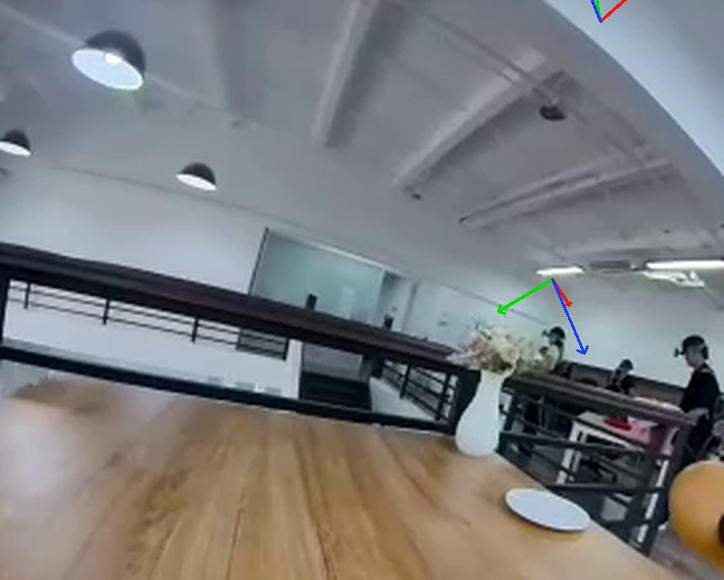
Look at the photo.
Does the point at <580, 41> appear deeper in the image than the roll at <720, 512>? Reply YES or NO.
YES
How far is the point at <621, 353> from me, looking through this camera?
Roughly 4.60 meters.
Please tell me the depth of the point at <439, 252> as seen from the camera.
6.40 meters.
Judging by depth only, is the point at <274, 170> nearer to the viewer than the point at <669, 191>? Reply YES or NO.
NO
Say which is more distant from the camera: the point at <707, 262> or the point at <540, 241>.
The point at <540, 241> is the farther one.
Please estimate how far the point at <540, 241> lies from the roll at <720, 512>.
I'd say 6.13 meters.
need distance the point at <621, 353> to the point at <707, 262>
My estimate is 2.03 meters.
